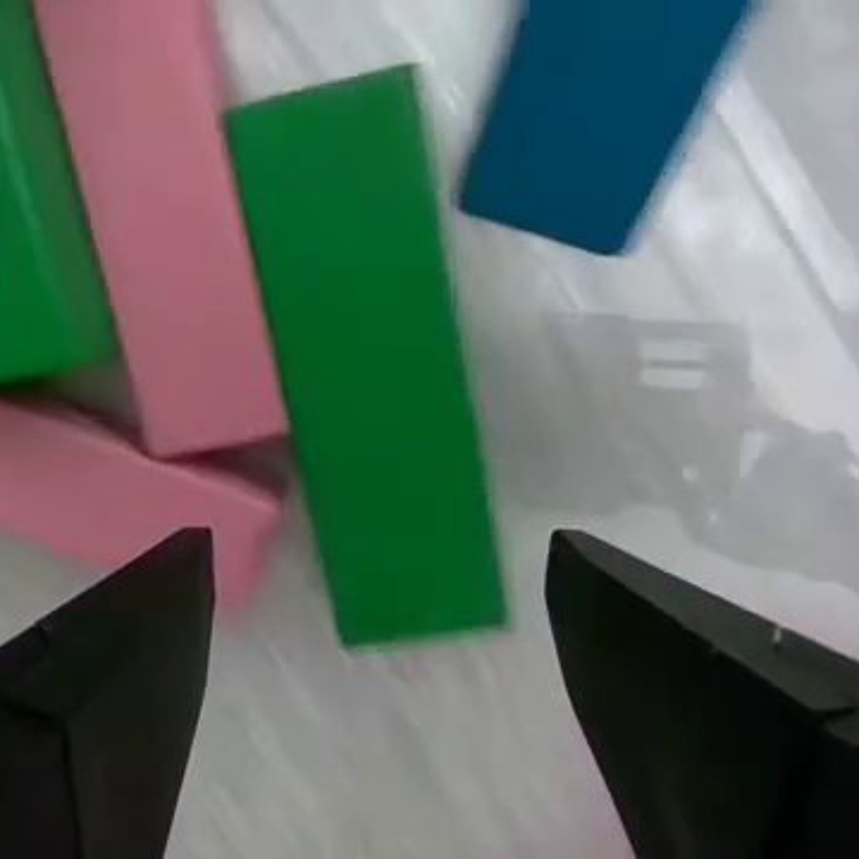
(1) In order to align with the blue block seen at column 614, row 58, should the arm translate left or right?
Solution: right
(2) How far does the TCP still need to travel forward to reach the level of the blue block, in mm?
Solution: about 36 mm
(3) For the blue block, give the up-or-down offset from the gripper's boresight in the wrist image. Answer in mm.
Solution: up by 68 mm
(4) To get the pink bar seen at column 125, row 46 straight ahead of the gripper, up or down in its camera view?
Solution: up
